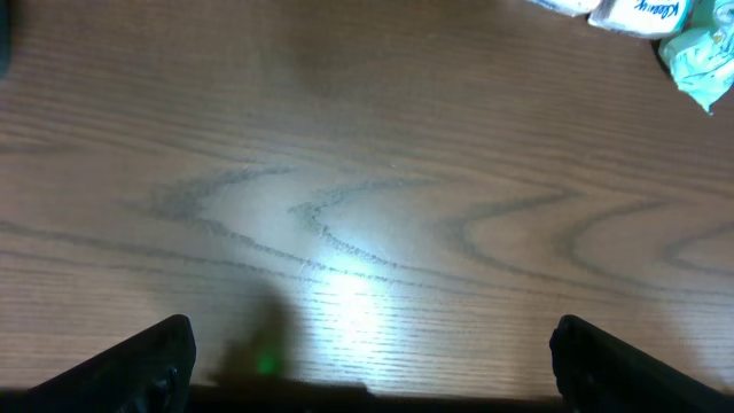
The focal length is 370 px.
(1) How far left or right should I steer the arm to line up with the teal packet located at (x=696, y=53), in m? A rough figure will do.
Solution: 0.22 right
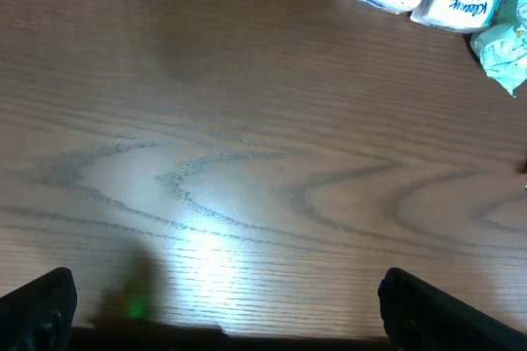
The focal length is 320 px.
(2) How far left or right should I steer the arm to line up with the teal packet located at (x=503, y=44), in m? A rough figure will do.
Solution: 0.22 right
